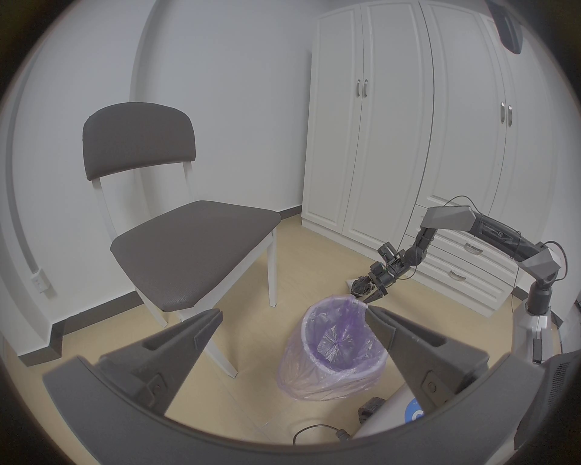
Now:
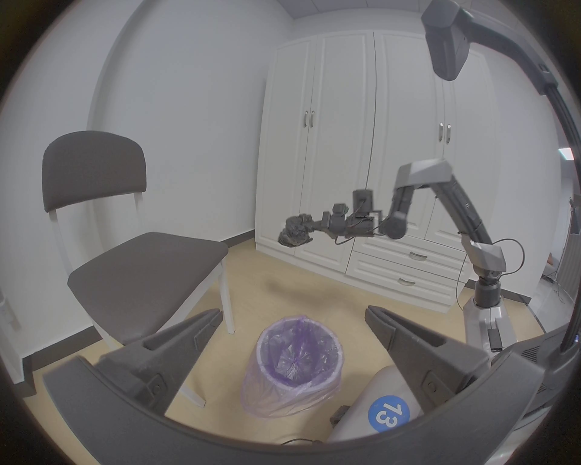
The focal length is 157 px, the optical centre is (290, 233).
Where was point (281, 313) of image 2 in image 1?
[325, 292]
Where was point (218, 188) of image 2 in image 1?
[266, 162]
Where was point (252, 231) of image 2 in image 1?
[300, 206]
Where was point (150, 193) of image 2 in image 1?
[199, 163]
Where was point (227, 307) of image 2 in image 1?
[272, 279]
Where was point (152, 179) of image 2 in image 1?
[201, 148]
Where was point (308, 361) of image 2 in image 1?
[349, 345]
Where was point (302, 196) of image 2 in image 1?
[355, 171]
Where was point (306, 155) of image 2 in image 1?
[360, 127]
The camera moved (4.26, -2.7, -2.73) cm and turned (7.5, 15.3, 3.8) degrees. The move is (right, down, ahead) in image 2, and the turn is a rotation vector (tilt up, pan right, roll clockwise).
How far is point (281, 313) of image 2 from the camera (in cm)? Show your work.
Same point in image 1: (325, 292)
Lens distortion: small
Corrected for the turn = (325, 292) rotated by (-7.5, -15.3, -3.8) degrees = (288, 314)
Disparity in x = 288 − 281 = 7 px, too small to triangulate
Depth ≈ 75.9 cm
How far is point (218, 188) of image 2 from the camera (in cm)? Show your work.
Same point in image 1: (266, 162)
Lens distortion: small
Corrected for the turn = (266, 162) rotated by (-7.5, -15.3, -3.8) degrees = (218, 184)
Disparity in y = 184 − 188 = -4 px, too small to triangulate
Depth ≈ 112.0 cm
